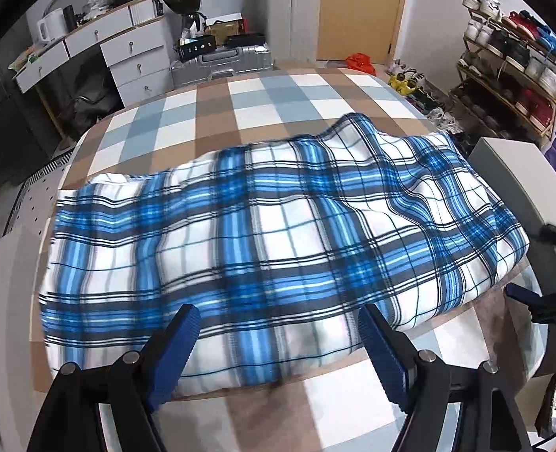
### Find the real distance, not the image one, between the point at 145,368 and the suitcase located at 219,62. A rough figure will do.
44 inches

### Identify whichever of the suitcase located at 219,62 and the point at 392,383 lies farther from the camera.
The suitcase located at 219,62

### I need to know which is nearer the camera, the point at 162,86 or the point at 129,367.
The point at 129,367

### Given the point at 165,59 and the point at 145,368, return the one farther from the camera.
The point at 165,59

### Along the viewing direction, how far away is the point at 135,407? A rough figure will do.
2 inches

